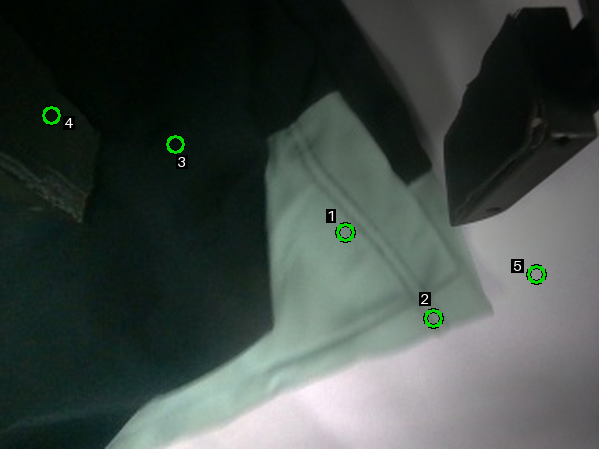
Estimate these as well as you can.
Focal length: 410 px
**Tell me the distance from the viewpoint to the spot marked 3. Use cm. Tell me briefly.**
About 9.2 cm from the camera.

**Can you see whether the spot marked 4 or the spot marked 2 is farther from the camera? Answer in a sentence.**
It would be the spot marked 2.

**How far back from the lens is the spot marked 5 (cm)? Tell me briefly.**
11.9 cm.

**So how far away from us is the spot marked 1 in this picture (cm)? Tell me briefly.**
Estimated at 10.1 cm.

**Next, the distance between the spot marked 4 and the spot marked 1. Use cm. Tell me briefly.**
Approximately 6.6 cm.

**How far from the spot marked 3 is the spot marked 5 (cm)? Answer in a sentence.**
The distance is about 10.7 cm.

